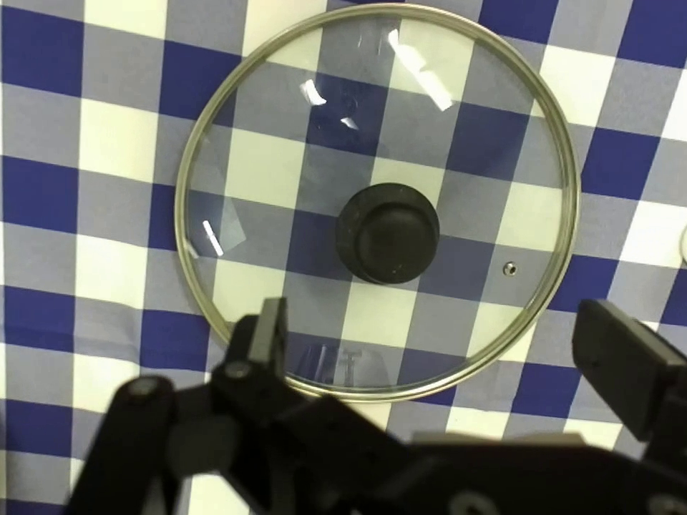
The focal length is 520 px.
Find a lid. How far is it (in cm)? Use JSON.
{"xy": [377, 187], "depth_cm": 28.9}
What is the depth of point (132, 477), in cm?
8.5
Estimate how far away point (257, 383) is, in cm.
11.1
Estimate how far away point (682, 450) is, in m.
0.09
